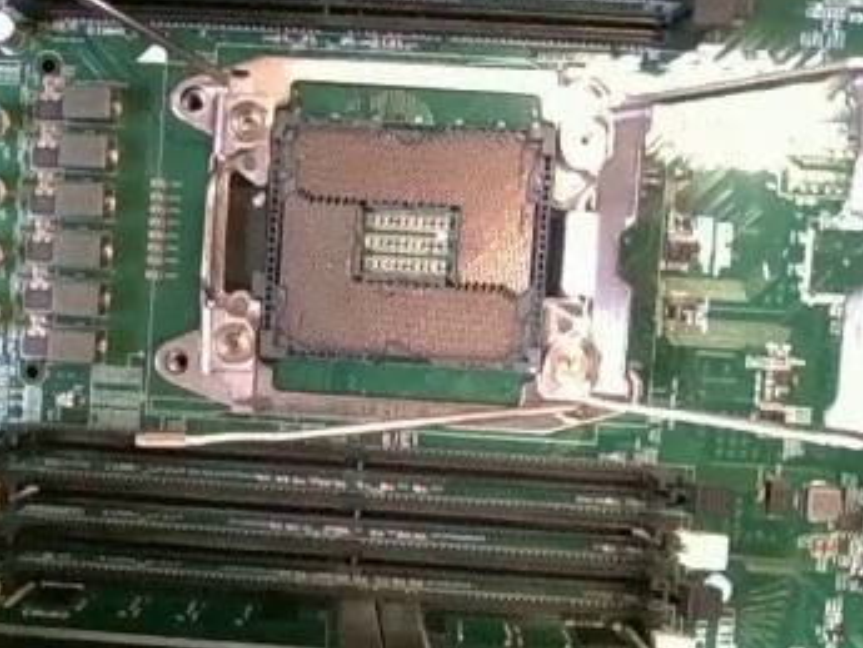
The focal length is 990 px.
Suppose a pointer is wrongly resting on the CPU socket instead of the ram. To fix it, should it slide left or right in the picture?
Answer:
Left
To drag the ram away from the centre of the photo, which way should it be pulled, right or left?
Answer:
Left
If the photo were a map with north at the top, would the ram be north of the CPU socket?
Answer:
No
